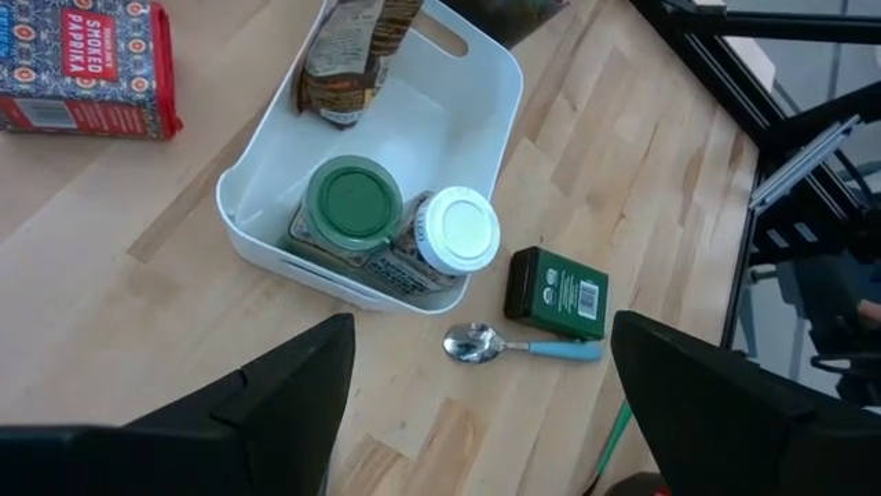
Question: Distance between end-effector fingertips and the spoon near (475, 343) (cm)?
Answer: 22.9

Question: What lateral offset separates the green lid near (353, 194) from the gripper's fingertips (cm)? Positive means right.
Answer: -5.1

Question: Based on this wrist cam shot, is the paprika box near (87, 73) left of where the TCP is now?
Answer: yes

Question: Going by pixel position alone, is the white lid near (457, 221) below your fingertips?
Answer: no

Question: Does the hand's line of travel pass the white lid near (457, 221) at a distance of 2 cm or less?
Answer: yes

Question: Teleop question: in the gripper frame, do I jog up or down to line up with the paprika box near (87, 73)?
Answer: up

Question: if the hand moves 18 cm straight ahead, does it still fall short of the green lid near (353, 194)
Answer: no

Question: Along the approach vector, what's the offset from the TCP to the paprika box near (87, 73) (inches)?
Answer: 5.4

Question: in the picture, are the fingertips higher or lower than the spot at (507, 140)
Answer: lower

